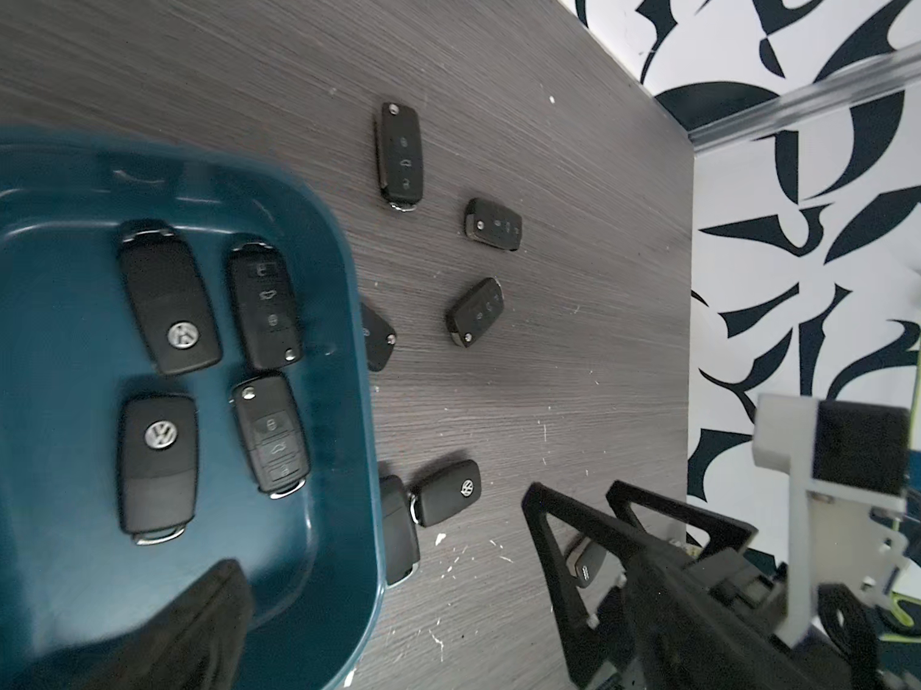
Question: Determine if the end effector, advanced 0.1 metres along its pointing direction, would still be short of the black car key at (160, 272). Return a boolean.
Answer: true

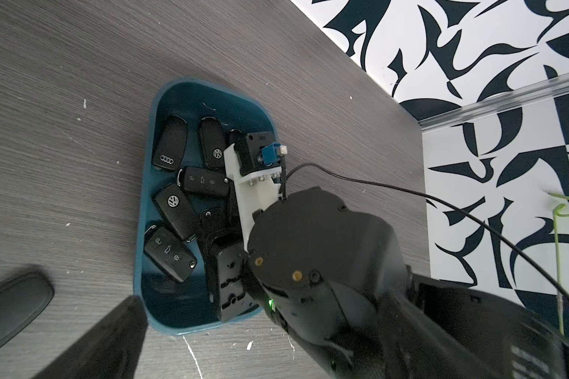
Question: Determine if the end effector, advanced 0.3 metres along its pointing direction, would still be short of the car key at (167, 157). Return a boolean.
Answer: false

